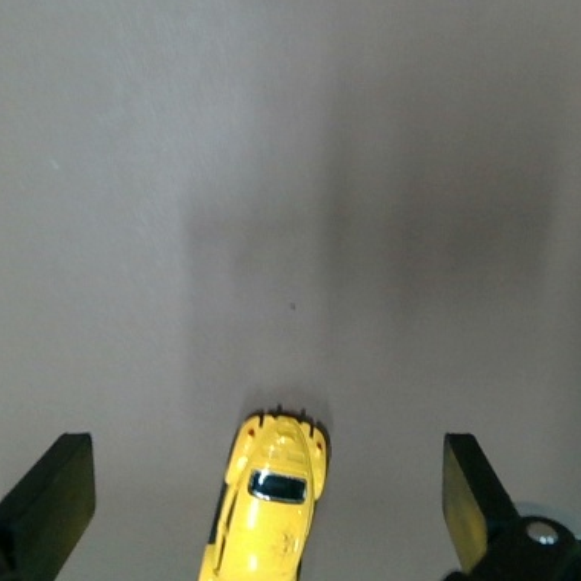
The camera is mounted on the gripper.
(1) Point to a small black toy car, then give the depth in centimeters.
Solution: I can't tell, because I don't see any small black toy car.
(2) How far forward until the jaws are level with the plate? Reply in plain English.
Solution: This image doesn't seem to have a plate in it.
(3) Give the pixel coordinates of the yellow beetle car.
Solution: (266, 520)
